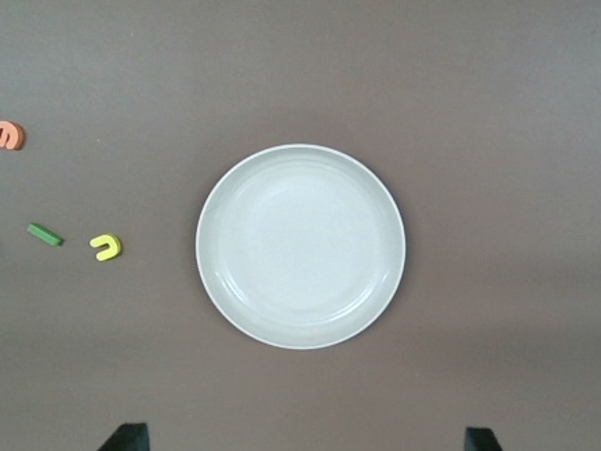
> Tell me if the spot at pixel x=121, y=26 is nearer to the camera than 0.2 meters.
No
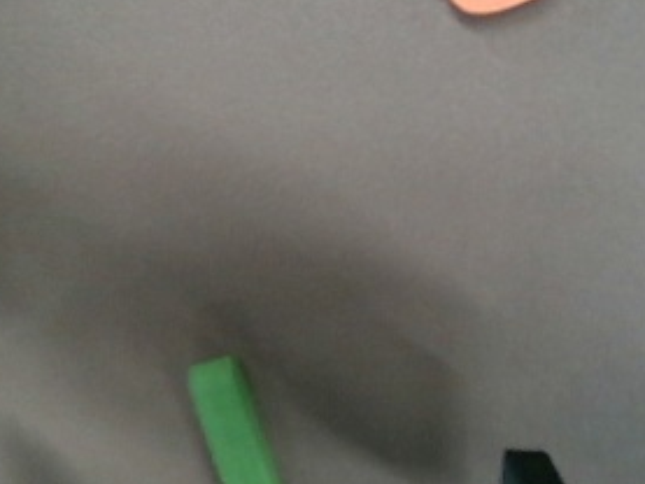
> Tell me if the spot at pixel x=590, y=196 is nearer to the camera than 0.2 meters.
Yes
